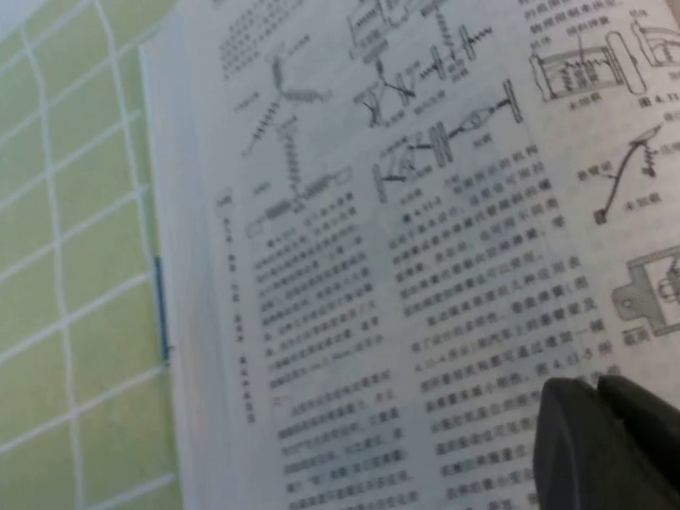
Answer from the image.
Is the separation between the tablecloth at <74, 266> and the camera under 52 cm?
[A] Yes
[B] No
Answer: A
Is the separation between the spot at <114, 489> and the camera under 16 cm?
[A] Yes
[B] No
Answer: B
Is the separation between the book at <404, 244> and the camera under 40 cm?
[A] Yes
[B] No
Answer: A
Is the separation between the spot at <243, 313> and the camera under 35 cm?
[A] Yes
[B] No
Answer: A
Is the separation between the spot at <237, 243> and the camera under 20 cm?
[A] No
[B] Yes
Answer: A
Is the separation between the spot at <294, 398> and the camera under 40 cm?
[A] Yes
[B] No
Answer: A
